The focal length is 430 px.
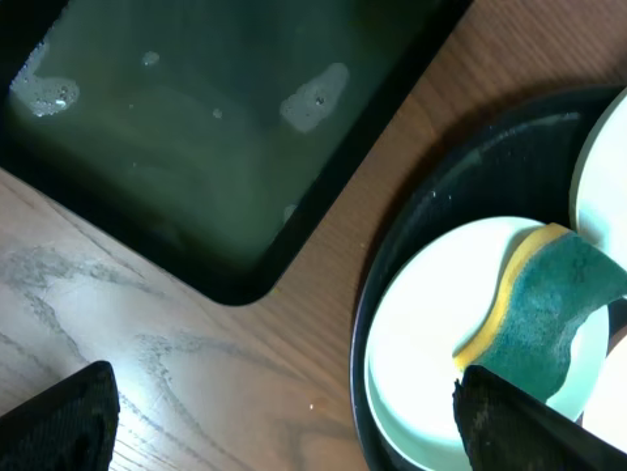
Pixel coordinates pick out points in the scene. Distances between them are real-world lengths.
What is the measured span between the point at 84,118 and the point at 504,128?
0.264 m

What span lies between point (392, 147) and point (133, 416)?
245 millimetres

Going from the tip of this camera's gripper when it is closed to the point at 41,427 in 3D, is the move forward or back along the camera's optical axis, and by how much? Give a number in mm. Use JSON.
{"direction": "back", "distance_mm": 30}

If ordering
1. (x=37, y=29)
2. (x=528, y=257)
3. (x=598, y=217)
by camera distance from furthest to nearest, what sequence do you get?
(x=598, y=217)
(x=528, y=257)
(x=37, y=29)

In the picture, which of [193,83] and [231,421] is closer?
[193,83]

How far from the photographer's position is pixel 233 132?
0.254 meters

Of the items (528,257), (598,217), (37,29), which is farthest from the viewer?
(598,217)

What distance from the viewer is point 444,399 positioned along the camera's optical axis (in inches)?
12.28

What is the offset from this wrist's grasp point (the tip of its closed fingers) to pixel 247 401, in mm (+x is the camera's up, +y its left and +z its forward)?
(-79, 38, 191)

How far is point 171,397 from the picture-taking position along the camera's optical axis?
0.897ft

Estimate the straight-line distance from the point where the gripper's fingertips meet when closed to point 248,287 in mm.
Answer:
172

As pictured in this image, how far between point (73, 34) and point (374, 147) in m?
0.189

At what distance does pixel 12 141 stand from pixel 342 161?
191mm

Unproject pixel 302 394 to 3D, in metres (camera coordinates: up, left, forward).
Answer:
(-0.111, 0.008, 0.295)

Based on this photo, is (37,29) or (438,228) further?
(438,228)

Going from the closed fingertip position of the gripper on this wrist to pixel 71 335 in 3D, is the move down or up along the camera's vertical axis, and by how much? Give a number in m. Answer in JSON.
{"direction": "down", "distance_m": 0.028}

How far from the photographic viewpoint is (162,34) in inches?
9.34

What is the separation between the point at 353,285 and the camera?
29.2 centimetres

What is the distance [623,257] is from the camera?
1.064ft

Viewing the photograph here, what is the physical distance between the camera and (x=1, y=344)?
0.243 m

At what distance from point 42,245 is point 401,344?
0.238m

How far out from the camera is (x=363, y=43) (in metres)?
0.265

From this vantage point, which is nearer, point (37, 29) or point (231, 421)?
point (37, 29)

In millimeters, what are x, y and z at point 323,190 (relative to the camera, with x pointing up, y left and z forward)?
(28, -6, 265)

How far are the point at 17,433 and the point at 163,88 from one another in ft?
0.720

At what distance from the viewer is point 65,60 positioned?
0.227 metres

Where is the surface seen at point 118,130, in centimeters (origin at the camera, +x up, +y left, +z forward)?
(6.1, 11.3, 23.9)
